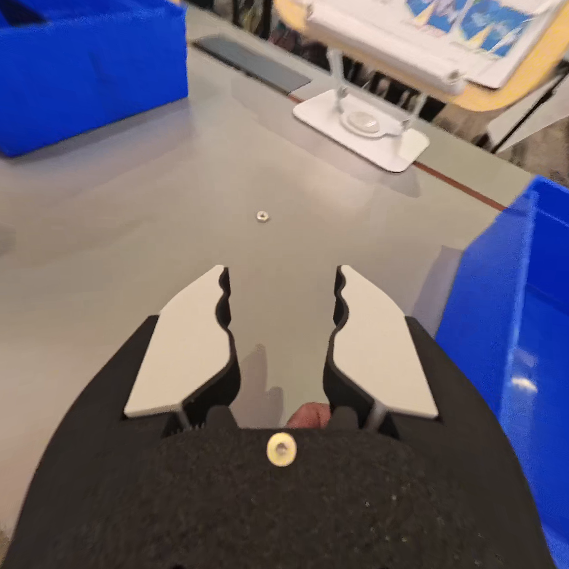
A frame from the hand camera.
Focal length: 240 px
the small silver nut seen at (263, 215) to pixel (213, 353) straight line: 24.4 cm
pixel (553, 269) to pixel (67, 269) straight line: 52.2 cm
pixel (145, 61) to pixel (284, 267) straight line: 33.6 cm
